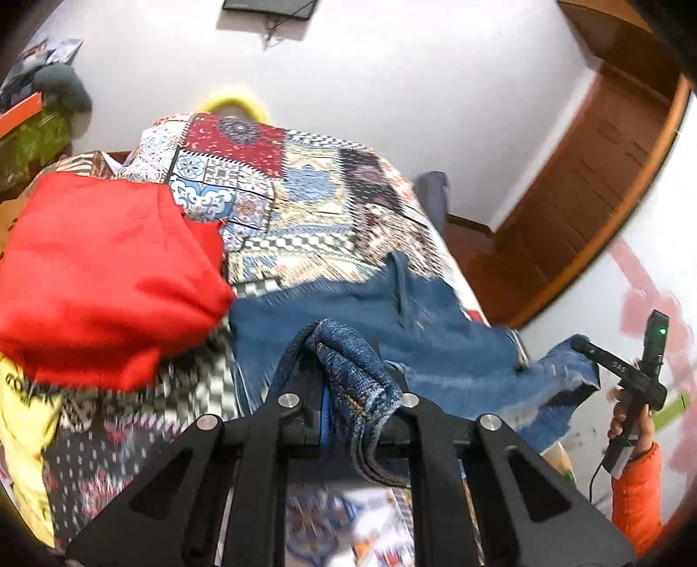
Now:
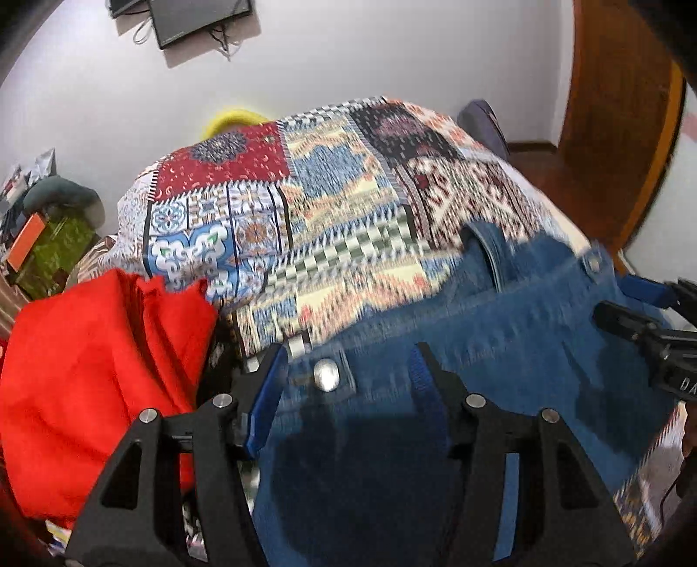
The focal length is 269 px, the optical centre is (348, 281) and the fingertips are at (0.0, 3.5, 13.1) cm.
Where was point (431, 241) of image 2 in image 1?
[364, 257]
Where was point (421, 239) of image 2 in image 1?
[359, 254]
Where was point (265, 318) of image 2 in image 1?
[252, 263]
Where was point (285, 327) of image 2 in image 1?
[265, 272]
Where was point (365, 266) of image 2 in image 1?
[323, 255]
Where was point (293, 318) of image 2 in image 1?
[273, 268]
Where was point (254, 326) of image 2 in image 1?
[242, 265]
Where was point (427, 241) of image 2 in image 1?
[362, 256]
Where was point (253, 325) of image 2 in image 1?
[242, 265]
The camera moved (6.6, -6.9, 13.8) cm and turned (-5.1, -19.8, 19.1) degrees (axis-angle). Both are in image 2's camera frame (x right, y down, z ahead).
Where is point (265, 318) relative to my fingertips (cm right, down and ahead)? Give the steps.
In image 1: (252, 263)
Lens distortion: small
Without the rotation = (252, 263) rotated by (5.1, 19.8, -19.1) degrees = (343, 257)
Parallax in x = 343 - 265 = 78 px
Pixels from centre = 343 - 348 = -5 px
Depth = (focal length × move right - pixels from centre × move ahead) / parallax = (269 × 6.6 - (-5) × 13.8) / 78 = (1775.4 - (-69)) / 78 = 1844.4 / 78 = 23.6 cm
Right of the camera ≈ -7.6 cm
Down from the camera ≈ 3.5 cm
From the fingertips = (right, down, depth) - fingertips = (-7.6, 3.5, 23.6) - (0.0, 3.5, 13.1) = (-7.6, 0.0, 10.5) cm
Would closing now pinch that exact spot? no
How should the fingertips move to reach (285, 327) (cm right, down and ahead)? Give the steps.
In image 1: (265, 272)
Lens distortion: small
Without the rotation = (265, 272) rotated by (5.1, 19.8, -19.1) degrees = (356, 261)
Parallax in x = 356 - 285 = 71 px
Pixels from centre = 356 - 348 = 8 px
Depth = (focal length × move right - pixels from centre × move ahead) / parallax = (269 × 6.6 - 8 × 13.8) / 71 = (1775.4 - 110.4) / 71 = 1665 / 71 = 23.5 cm
Right of the camera ≈ -5.7 cm
Down from the camera ≈ 4.2 cm
From the fingertips = (right, down, depth) - fingertips = (-5.7, 4.2, 23.5) - (0.0, 3.5, 13.1) = (-5.7, 0.7, 10.4) cm
Would closing now pinch that exact spot? no
